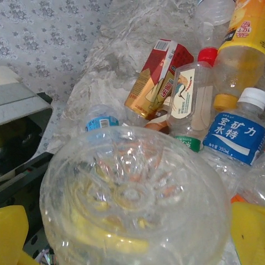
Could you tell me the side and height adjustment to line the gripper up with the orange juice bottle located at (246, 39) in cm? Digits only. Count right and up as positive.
+15.5, +6.4
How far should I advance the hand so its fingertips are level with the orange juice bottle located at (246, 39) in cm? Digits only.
22.8
